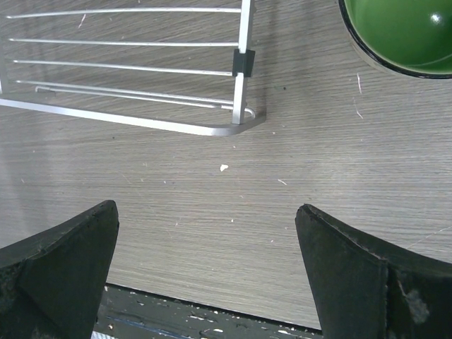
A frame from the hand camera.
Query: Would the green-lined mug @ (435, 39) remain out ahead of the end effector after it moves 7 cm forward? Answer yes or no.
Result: yes
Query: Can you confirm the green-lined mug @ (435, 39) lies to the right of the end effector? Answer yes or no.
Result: yes
